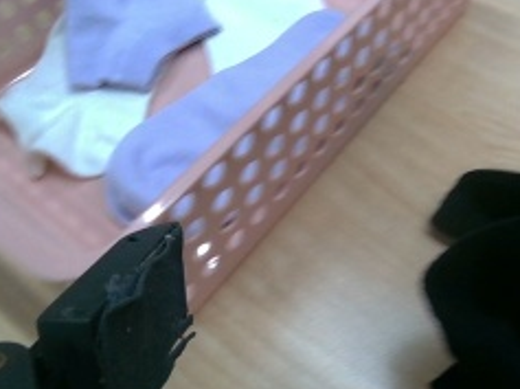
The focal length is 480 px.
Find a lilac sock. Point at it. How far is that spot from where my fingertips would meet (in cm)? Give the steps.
Where the fingertips would meet: at (355, 249), depth ≈ 11.2 cm
Lilac sock: at (139, 18), depth ≈ 28.2 cm
Ahead = object depth - fingertip depth = 28.2 - 11.2 = 17.0 cm
Right of the fingertips ≈ -11.5 cm
Down from the fingertips ≈ -12.7 cm
Straight-line distance = √(ahead² + right² + down²) = √(17.0² + (-11.5)² + (-12.7)²) = 24.1 cm
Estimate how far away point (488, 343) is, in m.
0.157
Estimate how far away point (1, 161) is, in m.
0.251
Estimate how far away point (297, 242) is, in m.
0.222
